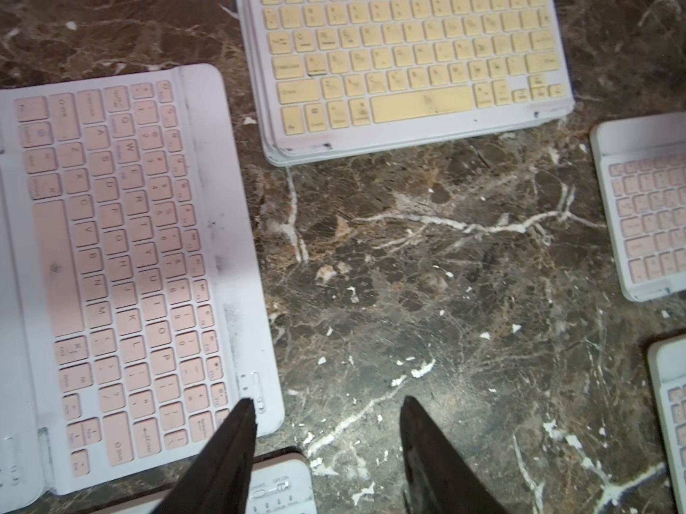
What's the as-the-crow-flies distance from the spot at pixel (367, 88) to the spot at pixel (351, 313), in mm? 158
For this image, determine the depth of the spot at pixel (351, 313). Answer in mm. 219
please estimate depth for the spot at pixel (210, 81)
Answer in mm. 198
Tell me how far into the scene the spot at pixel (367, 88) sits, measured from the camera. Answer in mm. 214
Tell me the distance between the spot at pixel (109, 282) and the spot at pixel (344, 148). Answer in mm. 180
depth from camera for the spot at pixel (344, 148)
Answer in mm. 208
